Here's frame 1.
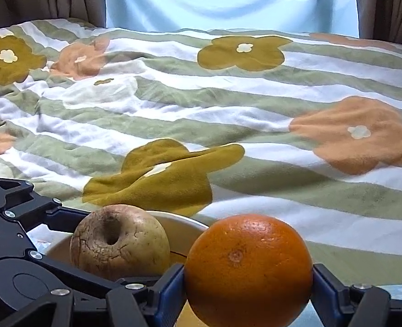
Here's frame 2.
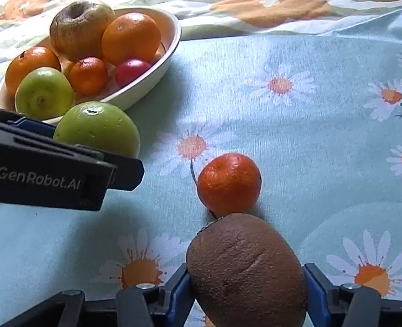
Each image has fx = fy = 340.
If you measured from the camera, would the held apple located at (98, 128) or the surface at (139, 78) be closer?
held apple located at (98, 128)
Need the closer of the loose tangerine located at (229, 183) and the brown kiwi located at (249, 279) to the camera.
brown kiwi
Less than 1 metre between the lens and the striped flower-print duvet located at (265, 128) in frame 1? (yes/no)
yes
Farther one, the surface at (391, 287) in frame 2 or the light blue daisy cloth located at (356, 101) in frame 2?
light blue daisy cloth located at (356, 101) in frame 2
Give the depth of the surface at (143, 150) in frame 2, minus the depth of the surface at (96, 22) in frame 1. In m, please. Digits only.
-1.241
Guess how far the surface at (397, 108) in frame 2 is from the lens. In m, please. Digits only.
0.247
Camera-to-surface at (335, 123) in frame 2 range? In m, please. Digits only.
0.247
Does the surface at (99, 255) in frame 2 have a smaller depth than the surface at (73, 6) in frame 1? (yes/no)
yes
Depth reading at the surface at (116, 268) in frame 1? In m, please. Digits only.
0.207
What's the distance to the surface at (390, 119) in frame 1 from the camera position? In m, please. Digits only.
0.662
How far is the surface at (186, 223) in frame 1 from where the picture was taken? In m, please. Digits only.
0.261
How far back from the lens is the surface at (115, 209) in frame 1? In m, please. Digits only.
0.237
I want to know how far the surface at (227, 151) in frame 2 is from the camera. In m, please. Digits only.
0.245
